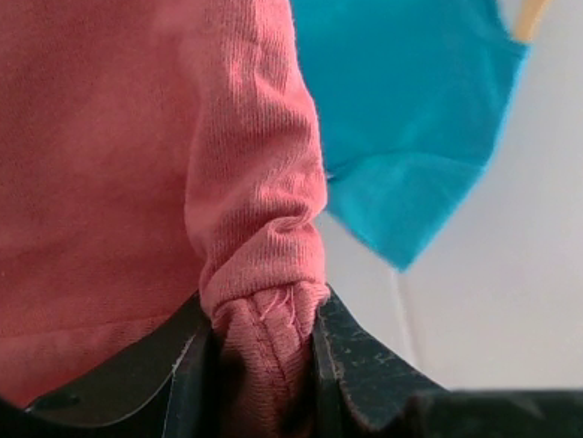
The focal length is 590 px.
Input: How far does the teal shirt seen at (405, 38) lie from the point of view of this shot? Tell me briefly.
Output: Around 60.3 cm.
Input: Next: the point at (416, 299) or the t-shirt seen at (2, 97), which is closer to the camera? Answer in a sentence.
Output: The t-shirt seen at (2, 97) sits closer.
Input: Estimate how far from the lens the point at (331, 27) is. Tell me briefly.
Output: 61.4 cm.
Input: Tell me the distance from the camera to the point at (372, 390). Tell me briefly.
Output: Roughly 7.7 cm from the viewpoint.
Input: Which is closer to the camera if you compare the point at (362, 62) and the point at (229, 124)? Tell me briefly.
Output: Going with the point at (229, 124).
